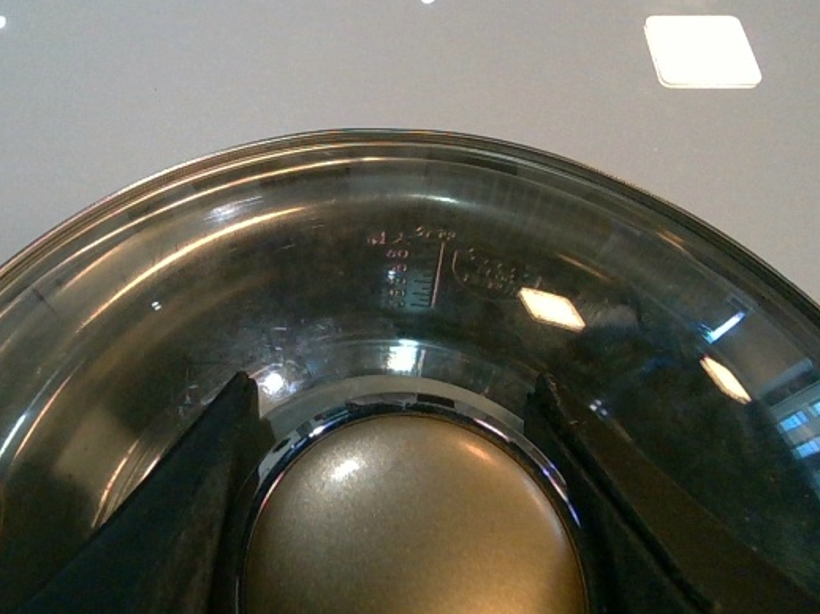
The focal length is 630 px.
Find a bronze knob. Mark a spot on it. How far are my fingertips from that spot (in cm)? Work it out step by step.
Where the fingertips would meet: pixel (387, 394), depth ≈ 10.2 cm
Bronze knob: pixel (415, 538), depth ≈ 7.9 cm
Ahead = object depth - fingertip depth = 7.9 - 10.2 = -2.3 cm
Right of the fingertips ≈ 0.2 cm
Down from the fingertips ≈ 1.3 cm
Straight-line distance = √(ahead² + right² + down²) = √((-2.3)² + 0.2² + 1.3²) = 2.6 cm
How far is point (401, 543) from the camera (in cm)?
7.8
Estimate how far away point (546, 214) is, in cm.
18.0
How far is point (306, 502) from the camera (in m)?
0.081
